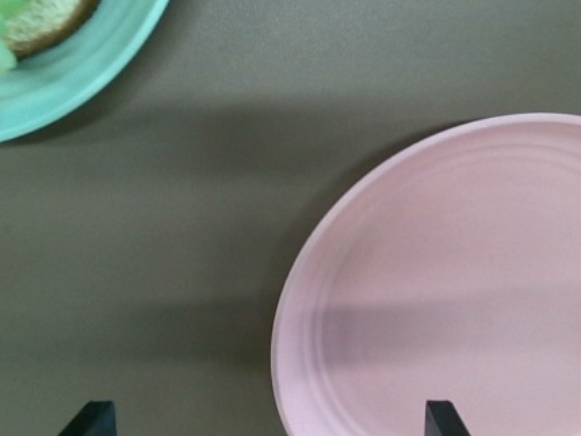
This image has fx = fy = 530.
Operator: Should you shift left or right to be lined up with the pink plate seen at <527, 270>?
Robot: right
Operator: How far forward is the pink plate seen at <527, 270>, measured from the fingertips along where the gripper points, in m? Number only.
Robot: 0.066
